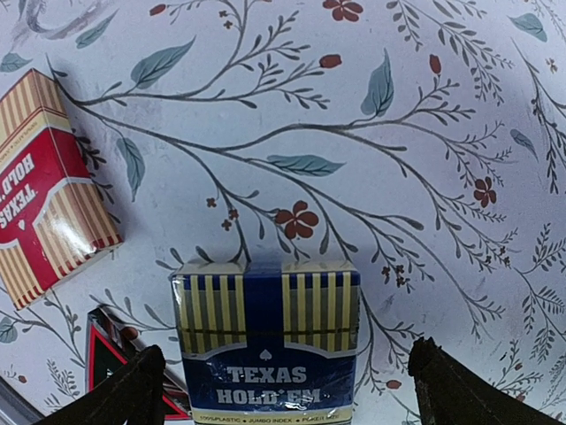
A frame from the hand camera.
I want to know how far point (417, 262) is from the blue card deck at pixel (265, 354).
about 7.2 centimeters

How far away from the viewer does the blue card deck at pixel (265, 354) sit?
about 9.7 centimeters

What distance separates point (332, 378) from point (363, 408)?
about 4.6 centimeters

How far do you reckon point (112, 18) is from point (87, 111)?
about 4.8 centimeters

